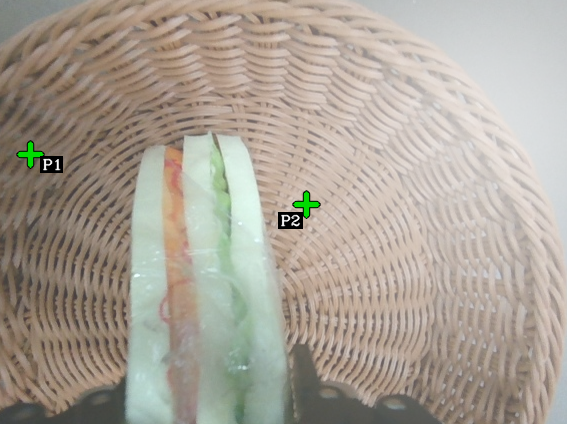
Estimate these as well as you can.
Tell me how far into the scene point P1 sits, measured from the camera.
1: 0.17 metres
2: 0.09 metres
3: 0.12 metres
1
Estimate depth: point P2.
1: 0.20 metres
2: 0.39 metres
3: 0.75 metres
1
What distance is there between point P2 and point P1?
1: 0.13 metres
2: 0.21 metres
1
